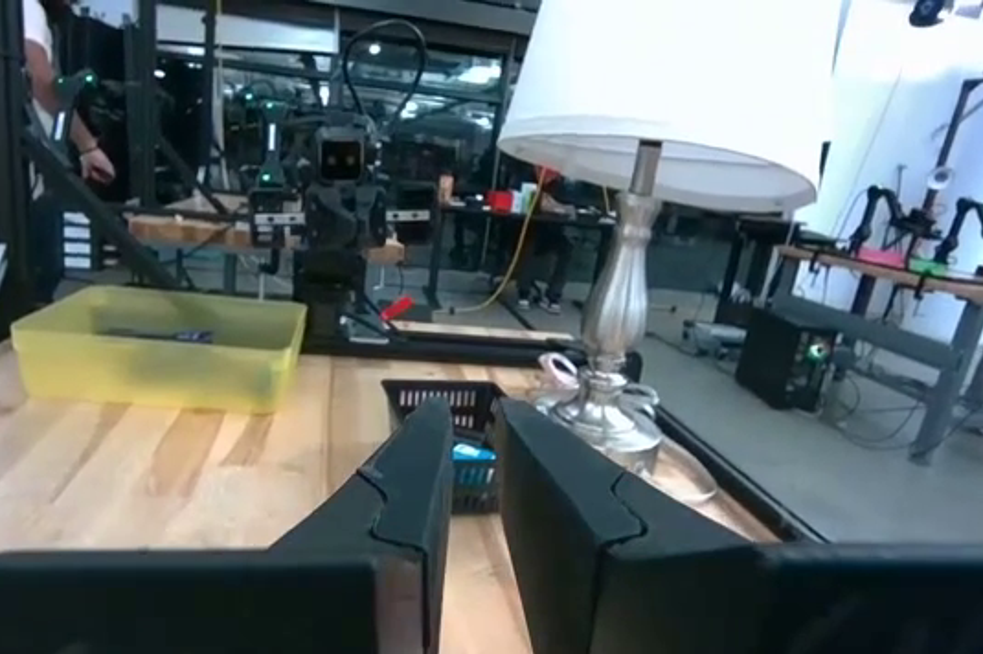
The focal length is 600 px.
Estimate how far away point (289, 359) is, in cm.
56.8
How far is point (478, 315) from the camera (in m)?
3.97
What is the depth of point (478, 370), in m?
0.76
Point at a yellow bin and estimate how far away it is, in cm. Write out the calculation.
Pixel: (85, 360)
Edge pixels: (13, 337), (297, 358)
Size in pixels = sqrt((297 - 13)^2 + (358 - 337)^2) = 285 px
Physical size ≈ 24.9 cm
Depth = focal length * physical size / size in pixels = 600 * 24.9 / 285 = 52.4 cm
